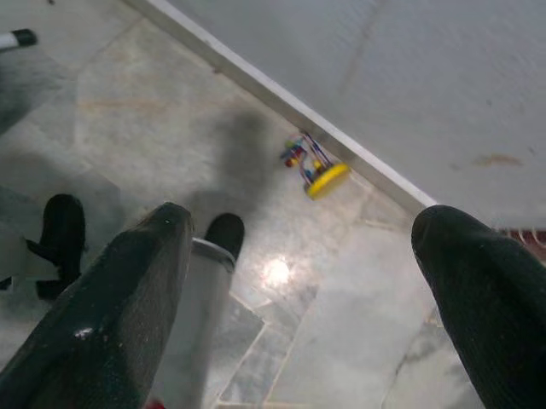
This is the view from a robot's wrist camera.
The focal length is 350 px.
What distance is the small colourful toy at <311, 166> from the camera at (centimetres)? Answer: 65.1
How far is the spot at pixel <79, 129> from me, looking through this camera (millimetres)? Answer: 652
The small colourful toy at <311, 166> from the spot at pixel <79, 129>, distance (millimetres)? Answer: 441
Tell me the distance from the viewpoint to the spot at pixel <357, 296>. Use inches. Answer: 25.7
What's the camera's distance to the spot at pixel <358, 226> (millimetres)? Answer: 657
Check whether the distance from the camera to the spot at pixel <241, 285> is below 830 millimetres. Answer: Yep.
